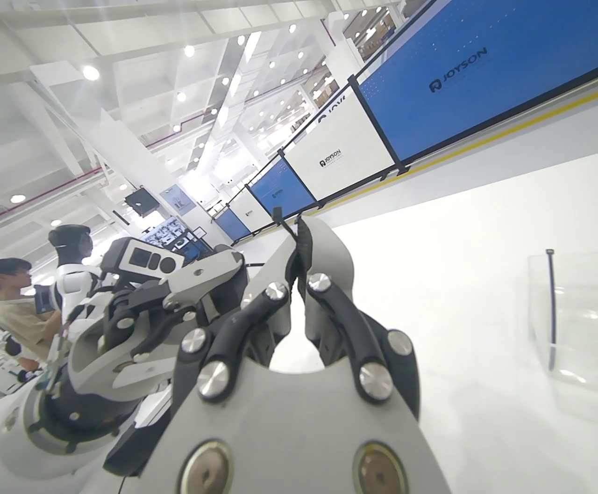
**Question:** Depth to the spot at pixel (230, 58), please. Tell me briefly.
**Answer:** The depth is 13.4 ft.

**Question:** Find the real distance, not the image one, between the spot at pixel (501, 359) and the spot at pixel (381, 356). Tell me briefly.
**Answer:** Straight line: 0.7 ft.

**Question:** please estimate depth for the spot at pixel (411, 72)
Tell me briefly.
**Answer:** Somewhere near 5.5 ft.

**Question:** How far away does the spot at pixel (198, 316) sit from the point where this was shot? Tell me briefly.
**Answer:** 0.5 ft or so.

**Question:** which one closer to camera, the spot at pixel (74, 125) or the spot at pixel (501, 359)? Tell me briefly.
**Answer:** The nearer one is the spot at pixel (501, 359).

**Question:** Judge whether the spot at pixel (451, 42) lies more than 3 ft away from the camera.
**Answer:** Yes

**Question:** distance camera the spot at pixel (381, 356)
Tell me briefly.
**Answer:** About 0.2 ft.

